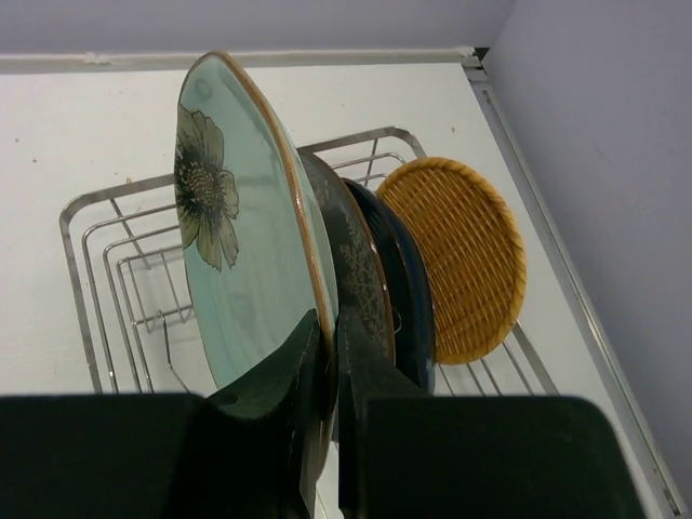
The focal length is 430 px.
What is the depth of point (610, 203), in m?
0.498
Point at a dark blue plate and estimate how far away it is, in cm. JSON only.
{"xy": [402, 262], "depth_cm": 29.7}
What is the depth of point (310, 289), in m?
0.142
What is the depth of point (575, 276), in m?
0.534
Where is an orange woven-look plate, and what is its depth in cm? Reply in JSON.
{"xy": [460, 222], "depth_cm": 34.9}
